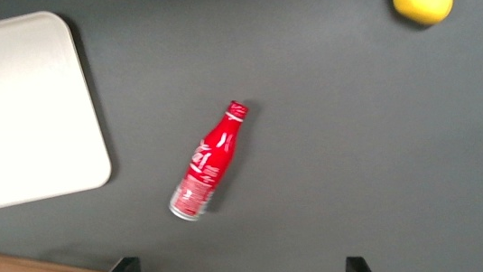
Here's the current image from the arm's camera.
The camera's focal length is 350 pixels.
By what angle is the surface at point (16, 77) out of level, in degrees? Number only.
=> 1
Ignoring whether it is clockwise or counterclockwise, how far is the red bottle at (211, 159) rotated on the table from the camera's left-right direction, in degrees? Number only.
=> 62
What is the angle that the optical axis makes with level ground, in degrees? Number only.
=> 80
